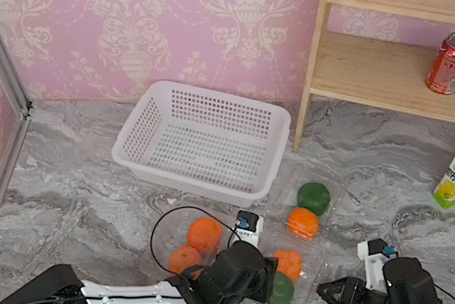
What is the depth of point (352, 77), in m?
0.985
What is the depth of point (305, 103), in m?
0.993
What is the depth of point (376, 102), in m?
0.938
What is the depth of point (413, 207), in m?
1.033
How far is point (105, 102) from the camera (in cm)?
124.4
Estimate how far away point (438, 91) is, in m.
0.932
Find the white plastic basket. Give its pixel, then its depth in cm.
(189, 137), 114.7 cm
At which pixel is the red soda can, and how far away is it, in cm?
(454, 59), 87.3 cm
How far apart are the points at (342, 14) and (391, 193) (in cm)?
41.9
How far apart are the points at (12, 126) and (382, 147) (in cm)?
95.9
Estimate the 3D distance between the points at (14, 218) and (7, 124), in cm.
30.4
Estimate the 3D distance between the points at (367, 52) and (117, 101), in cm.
64.1
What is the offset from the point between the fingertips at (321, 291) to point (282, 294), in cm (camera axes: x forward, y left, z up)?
-2.4, 7.4, 0.2
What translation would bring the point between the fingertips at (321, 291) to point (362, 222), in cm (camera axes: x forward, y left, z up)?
13.9, -11.8, 10.5
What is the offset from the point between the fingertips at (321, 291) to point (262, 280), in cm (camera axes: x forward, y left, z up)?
-18.0, 12.5, 7.1
